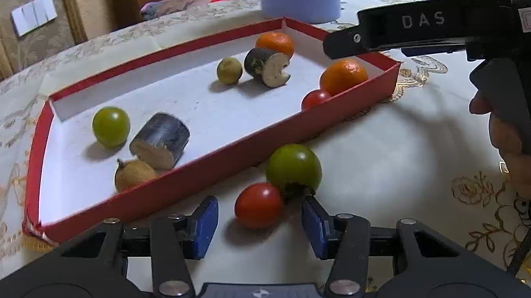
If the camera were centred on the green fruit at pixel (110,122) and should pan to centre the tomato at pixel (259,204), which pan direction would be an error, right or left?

left

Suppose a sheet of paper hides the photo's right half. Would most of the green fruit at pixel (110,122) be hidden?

no

